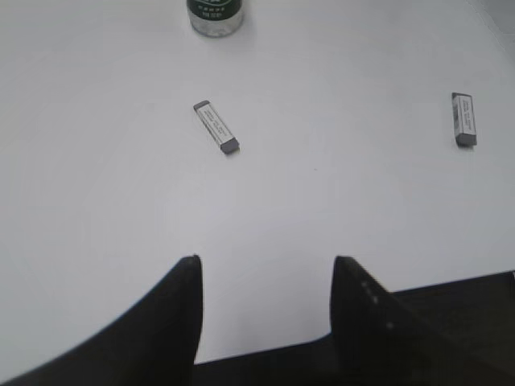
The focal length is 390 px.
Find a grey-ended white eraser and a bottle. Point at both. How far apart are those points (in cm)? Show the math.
Grey-ended white eraser: at (465, 134), depth ≈ 37.6 cm
Bottle: at (215, 18), depth ≈ 40.2 cm
Gap across the image ≈ 26.7 cm
Depth gap = 40.2 - 37.6 = 2.6 cm
Straight-line distance = √(gap across the image² + depth gap²) = √(26.7² + 2.6²) = 26.8 cm
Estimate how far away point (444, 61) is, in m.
0.426
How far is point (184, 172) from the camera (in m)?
0.356
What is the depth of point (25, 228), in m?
0.328
